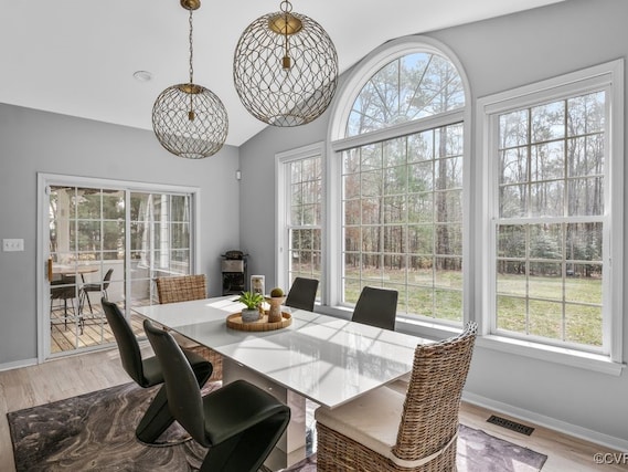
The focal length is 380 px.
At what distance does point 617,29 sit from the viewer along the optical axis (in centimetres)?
228

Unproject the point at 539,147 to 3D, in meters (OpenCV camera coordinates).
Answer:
(1.59, -0.62, 2.71)

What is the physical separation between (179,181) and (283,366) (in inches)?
144

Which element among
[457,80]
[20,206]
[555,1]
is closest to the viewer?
[555,1]

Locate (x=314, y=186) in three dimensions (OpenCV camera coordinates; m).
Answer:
(0.00, -0.57, 4.38)

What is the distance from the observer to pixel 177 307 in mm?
3019

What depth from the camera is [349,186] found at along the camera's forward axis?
4009 millimetres

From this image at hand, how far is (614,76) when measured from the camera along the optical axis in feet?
7.52

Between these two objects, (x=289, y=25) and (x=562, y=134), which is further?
(x=562, y=134)

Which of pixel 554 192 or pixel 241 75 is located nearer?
pixel 241 75

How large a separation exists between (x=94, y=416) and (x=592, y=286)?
3537 mm

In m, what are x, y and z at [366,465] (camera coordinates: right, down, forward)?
(0.23, 0.99, 1.64)

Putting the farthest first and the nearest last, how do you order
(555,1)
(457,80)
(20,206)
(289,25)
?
(20,206), (457,80), (555,1), (289,25)

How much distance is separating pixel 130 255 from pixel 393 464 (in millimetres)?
3948

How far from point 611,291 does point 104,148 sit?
187 inches

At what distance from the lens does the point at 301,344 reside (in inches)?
82.8

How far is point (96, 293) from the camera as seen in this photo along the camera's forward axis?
426 centimetres

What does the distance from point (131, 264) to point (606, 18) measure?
4.82 metres

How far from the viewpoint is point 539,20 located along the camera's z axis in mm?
2580

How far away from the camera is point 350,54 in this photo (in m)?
3.56

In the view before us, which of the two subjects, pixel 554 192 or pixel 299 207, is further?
pixel 299 207

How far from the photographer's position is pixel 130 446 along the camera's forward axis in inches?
92.6

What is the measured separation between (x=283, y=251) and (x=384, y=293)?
2131mm
